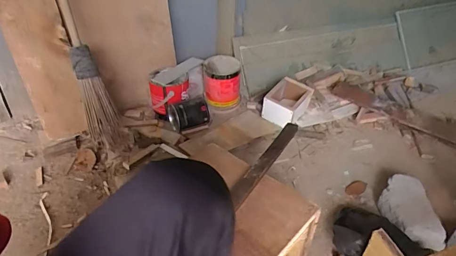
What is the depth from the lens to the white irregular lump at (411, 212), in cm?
93.7
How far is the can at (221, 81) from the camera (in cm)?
143.4
